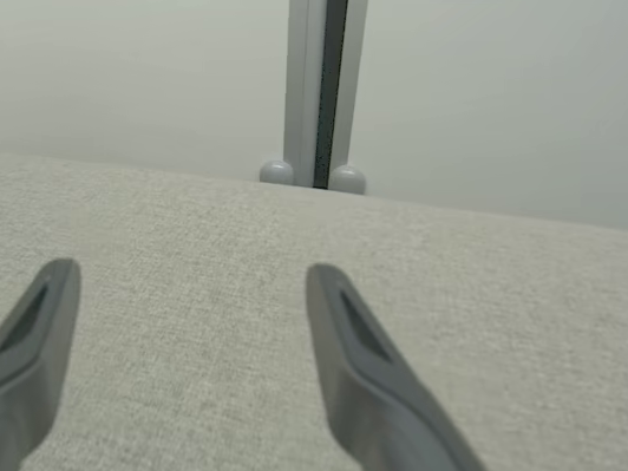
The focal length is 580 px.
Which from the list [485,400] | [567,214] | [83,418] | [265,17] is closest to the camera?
[83,418]

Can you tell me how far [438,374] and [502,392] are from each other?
0.070 feet

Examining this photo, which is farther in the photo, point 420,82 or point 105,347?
point 420,82

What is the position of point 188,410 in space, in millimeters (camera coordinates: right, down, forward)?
(-42, 59, 189)

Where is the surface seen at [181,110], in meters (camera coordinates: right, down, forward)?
(-0.150, -0.143, 0.645)

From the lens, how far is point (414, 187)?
0.665m

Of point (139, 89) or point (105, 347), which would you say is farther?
point (139, 89)

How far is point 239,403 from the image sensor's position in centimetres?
19.4

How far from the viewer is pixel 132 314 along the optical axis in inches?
8.99

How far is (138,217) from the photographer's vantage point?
306 mm

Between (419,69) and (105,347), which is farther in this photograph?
(419,69)

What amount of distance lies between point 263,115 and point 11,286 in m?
0.437

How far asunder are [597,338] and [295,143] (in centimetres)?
45.2

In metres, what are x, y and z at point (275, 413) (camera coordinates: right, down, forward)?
(-0.013, 0.059, 0.192)

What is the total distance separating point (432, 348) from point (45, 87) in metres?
0.601

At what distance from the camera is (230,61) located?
2.007ft

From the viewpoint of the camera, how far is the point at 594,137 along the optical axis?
23.88 inches

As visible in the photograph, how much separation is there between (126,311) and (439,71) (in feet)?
1.504

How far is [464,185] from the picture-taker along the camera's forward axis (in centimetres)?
65.4

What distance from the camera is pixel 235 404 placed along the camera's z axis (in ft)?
0.636

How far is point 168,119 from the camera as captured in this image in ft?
2.145

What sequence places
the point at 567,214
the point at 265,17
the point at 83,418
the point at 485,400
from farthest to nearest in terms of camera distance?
the point at 567,214 → the point at 265,17 → the point at 485,400 → the point at 83,418

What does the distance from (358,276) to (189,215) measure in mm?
103
